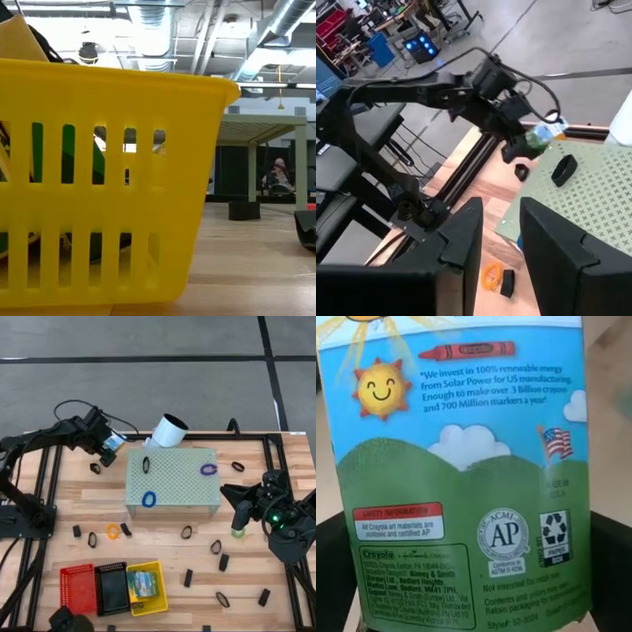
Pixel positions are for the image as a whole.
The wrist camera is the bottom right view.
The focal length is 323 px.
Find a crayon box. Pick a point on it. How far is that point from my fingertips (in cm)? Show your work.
Where the fingertips would meet: pixel (467, 517), depth ≈ 11.0 cm
Crayon box: pixel (455, 458), depth ≈ 7.4 cm
Forward = object depth - fingertip depth = 7.4 - 11.0 = -3.6 cm
Right of the fingertips ≈ -0.6 cm
Down from the fingertips ≈ -2.0 cm
Straight-line distance = √(forward² + right² + down²) = √((-3.6)² + (-0.6)² + (-2.0)²) = 4.2 cm
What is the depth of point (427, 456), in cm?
7.5
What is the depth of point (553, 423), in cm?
7.9
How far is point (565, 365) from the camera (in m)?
0.081
